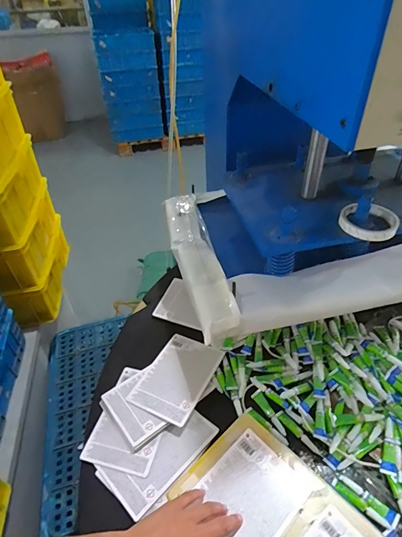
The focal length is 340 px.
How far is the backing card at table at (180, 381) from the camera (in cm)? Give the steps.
Edges: (194, 341), (154, 415)
Physical size ≈ 15.5 cm
Apparent size = √((194 - 154)² + (415 - 341)²) = 84 px
Depth = focal length × physical size / apparent size = 340 × 15.5 / 84 = 62.7 cm
